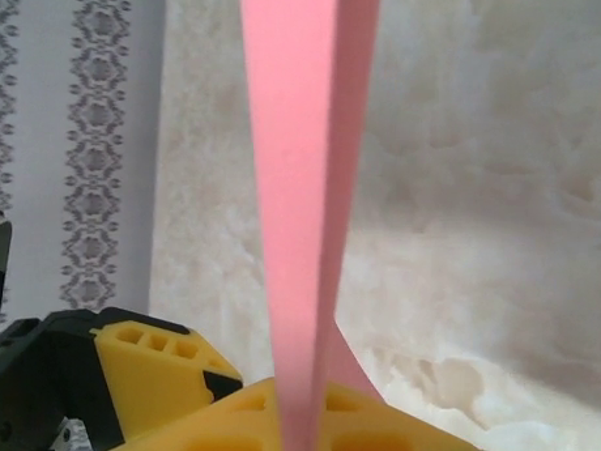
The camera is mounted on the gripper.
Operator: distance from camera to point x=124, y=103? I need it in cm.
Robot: 68.9
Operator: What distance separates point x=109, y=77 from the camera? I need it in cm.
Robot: 67.5
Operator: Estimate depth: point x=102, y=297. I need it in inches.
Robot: 27.8
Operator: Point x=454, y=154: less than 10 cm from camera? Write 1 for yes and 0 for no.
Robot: 0
